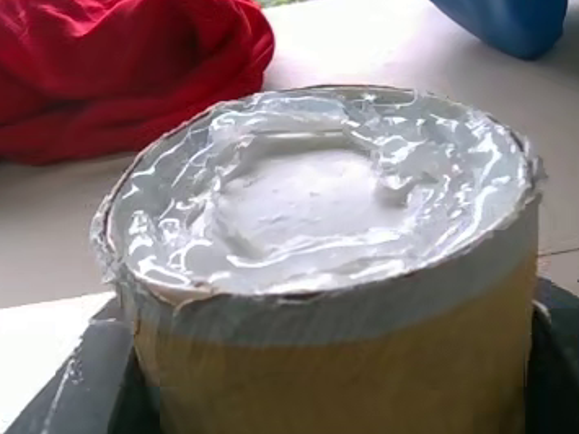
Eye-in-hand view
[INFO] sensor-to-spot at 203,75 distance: 14.2 inches.
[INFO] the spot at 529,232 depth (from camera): 2.6 inches.
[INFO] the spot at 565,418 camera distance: 2.5 inches.
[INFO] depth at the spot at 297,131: 3.4 inches.
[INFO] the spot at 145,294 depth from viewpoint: 2.5 inches.
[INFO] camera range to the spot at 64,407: 2.5 inches.
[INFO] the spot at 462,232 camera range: 2.4 inches.
